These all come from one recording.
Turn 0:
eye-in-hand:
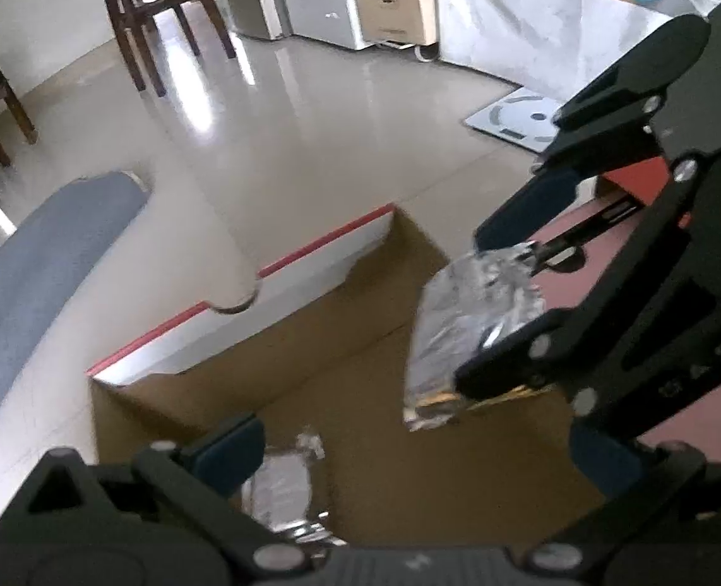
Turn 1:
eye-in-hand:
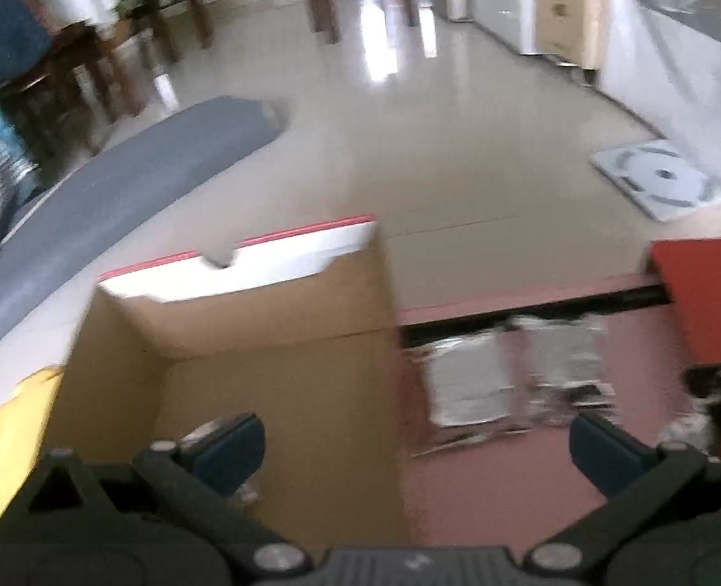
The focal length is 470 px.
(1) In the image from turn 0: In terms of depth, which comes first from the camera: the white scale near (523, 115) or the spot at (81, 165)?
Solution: The white scale near (523, 115).
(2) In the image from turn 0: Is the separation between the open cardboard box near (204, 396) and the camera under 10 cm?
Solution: No.
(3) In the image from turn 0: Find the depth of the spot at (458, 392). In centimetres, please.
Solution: Approx. 16.0 cm.
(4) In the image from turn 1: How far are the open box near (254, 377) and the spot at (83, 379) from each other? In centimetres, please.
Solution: Approx. 14.5 cm.
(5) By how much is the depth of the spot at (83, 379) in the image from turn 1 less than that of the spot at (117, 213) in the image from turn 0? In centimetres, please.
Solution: 73.8 cm.
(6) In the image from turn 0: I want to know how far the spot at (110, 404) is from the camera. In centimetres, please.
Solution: Approx. 26.9 cm.
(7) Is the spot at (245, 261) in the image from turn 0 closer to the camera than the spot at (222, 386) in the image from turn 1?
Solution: No.
